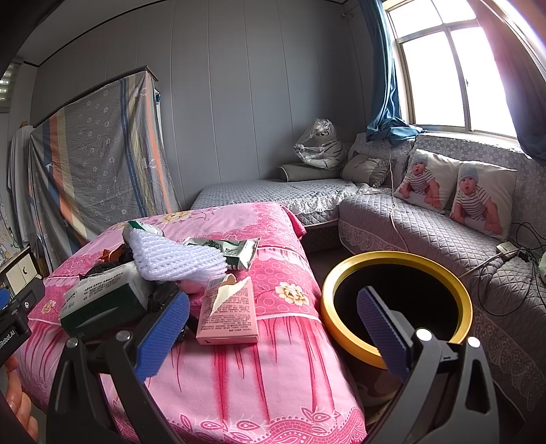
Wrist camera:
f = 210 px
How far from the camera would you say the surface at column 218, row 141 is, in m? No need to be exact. 1.9 m from the camera.
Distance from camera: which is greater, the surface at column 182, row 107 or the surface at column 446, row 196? The surface at column 182, row 107.
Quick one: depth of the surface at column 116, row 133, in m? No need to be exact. I'd say 1.2 m.
